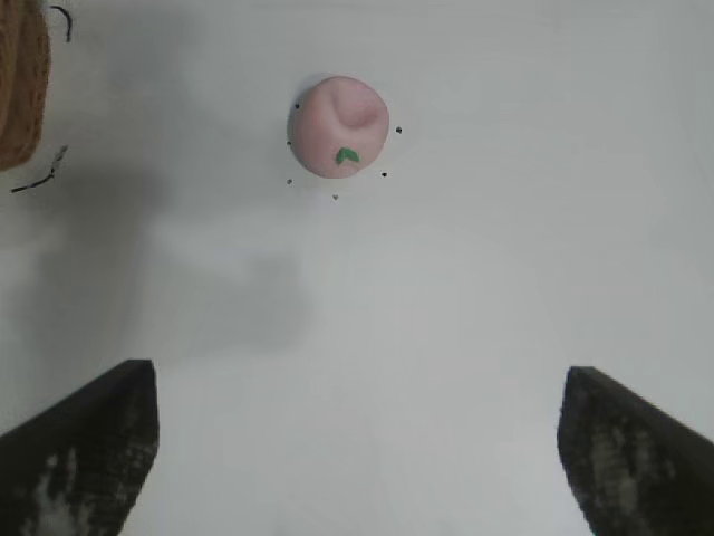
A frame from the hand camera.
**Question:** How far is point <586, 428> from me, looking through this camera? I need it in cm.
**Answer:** 11.1 centimeters

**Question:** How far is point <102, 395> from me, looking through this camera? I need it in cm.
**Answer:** 9.9 centimeters

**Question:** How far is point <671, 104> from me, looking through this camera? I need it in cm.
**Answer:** 41.1 centimeters

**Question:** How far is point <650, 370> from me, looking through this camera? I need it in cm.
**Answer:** 36.7 centimeters

